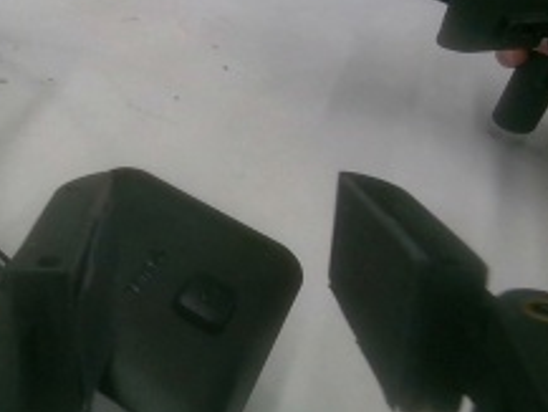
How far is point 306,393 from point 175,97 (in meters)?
0.16

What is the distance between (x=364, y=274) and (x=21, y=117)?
0.19 metres

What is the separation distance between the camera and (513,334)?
0.225ft

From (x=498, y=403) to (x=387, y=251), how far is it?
0.02m

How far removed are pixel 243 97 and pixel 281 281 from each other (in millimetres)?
174

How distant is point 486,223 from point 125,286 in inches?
8.48

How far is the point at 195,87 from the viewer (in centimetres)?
28.4

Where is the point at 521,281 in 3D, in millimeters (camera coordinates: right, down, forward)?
(107, 33, 268)

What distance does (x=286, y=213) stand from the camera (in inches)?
9.53

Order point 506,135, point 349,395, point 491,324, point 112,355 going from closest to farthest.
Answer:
point 491,324, point 112,355, point 349,395, point 506,135

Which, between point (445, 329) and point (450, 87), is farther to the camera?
point (450, 87)

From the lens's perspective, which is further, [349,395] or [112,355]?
[349,395]

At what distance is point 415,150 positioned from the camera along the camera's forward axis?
0.31 meters

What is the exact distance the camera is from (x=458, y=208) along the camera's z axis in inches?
11.36

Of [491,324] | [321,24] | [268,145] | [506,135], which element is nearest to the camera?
[491,324]

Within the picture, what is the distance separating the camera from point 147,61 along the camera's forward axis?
0.935ft

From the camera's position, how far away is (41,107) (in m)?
0.23

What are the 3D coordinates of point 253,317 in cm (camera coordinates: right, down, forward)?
(-0.5, 2.5, 12.7)

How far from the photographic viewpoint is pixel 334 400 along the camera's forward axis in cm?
18.9

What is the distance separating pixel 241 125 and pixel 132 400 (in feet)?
0.61

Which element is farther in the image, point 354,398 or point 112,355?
point 354,398

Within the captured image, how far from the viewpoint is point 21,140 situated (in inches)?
8.51

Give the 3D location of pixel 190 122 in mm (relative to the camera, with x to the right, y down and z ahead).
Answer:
(-41, -40, 262)
